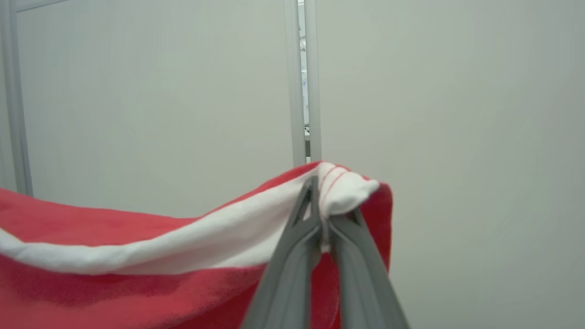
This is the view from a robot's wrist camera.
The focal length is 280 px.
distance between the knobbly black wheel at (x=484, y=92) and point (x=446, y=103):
No knobbly black wheel in view.
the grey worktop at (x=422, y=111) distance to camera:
Not in this picture.
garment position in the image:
(x=95, y=287)
